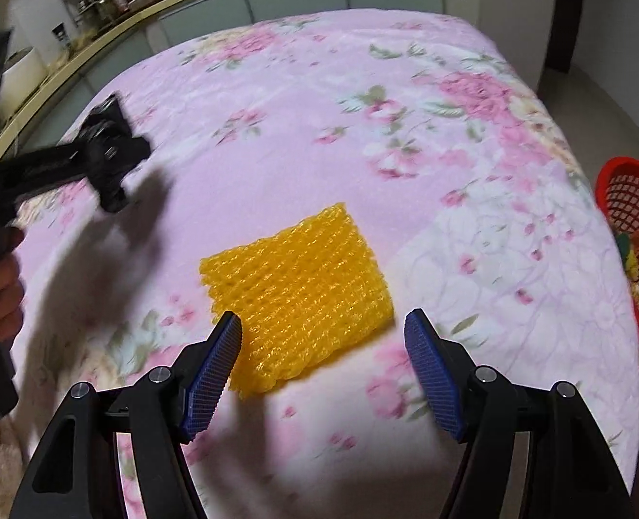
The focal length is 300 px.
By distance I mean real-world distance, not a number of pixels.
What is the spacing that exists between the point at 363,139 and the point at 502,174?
93mm

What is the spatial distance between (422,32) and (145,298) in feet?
1.283

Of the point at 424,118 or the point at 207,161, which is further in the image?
the point at 207,161

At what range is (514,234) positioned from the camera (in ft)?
0.425

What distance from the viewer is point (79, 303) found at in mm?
163

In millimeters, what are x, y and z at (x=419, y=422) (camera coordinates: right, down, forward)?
(39, 66, 101)

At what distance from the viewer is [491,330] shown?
11.1cm

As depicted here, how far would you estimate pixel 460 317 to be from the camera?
0.384 ft

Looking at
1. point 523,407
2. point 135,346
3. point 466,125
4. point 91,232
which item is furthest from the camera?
point 91,232

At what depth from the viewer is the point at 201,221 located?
0.574 feet

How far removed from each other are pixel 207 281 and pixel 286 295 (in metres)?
0.038

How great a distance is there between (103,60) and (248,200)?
3.169 ft

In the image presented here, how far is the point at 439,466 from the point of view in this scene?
0.090m

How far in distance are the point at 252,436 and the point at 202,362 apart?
0.052m

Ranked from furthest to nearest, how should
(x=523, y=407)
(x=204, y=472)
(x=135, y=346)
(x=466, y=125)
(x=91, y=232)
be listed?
(x=91, y=232) > (x=466, y=125) > (x=135, y=346) > (x=204, y=472) > (x=523, y=407)

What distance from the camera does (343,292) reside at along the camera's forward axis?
0.390 ft

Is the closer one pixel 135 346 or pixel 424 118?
pixel 135 346

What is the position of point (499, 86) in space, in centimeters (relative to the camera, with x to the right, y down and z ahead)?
(15.7, -14.8, 19.1)

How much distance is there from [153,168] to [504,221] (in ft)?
0.850

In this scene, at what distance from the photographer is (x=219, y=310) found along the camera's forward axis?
0.410 feet

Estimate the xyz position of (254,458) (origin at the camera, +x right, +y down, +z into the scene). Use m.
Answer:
(-0.028, 0.086, 0.104)

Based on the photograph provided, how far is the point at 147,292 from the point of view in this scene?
157 millimetres
